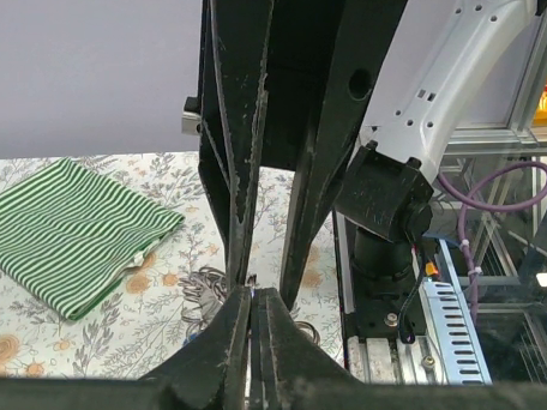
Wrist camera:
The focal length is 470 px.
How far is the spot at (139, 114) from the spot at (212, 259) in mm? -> about 337 mm
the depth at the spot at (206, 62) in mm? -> about 183 mm
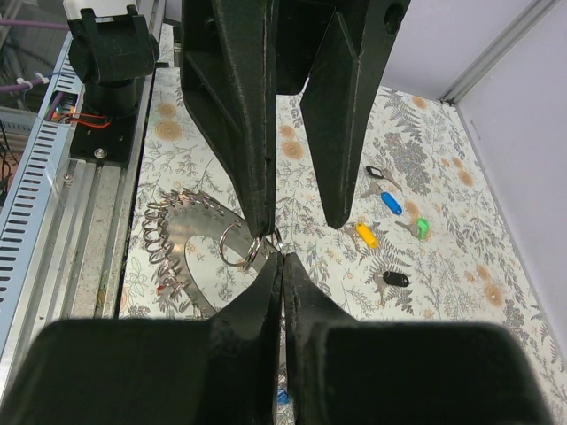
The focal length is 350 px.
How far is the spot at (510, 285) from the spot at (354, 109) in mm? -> about 656 mm
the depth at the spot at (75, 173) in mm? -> about 432 mm
